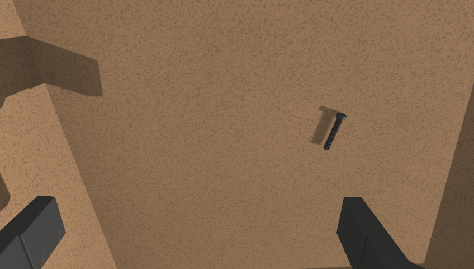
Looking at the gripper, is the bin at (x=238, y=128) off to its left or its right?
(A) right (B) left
A
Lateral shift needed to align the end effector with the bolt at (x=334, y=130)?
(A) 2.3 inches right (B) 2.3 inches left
A
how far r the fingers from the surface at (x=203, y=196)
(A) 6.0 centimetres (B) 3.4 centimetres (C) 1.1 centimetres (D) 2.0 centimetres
A
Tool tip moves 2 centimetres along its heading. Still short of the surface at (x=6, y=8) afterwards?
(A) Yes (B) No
A
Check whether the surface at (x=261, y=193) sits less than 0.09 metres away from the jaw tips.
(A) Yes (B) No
A
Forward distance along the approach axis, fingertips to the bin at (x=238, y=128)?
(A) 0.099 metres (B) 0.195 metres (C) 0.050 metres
C
